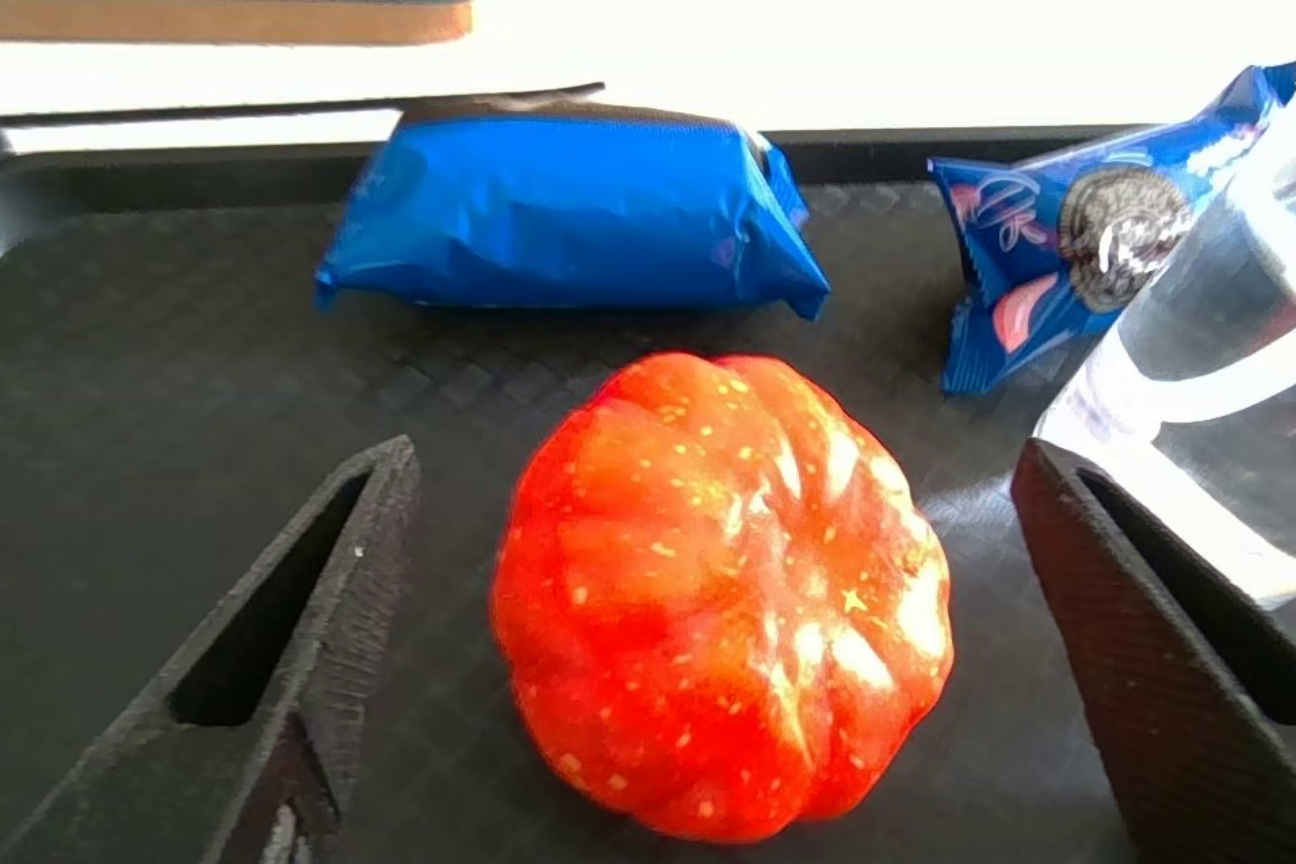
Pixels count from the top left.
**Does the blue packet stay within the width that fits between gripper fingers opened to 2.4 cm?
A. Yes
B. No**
B.

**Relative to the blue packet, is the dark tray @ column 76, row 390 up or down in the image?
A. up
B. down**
B.

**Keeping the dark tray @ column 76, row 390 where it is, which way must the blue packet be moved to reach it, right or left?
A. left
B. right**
A.

